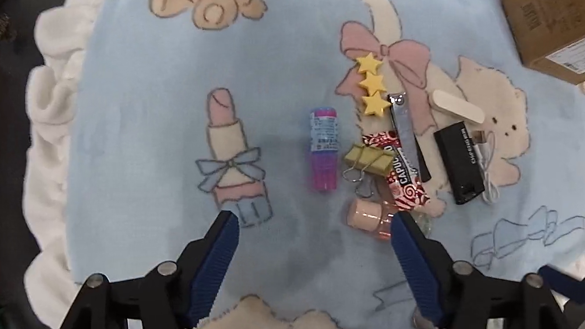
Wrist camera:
Q: A list of the two items meant to run from left to right was accidentally written right to left. Which item heads that mistaken list, the gold binder clip at (368, 159) or the nail file?
A: The nail file
Q: Moving a pointer rightward across the image, is the small pink bottle at (368, 216) reached after the black power bank?
A: No
Q: Would pulling the nail file toward the gold binder clip at (368, 159) mean dragging it to the left in the image?
A: Yes
Q: In pixel coordinates with the origin at the top-left and y increasing downward, which has the smaller y value: the nail file or the small pink bottle at (368, 216)?
A: The nail file
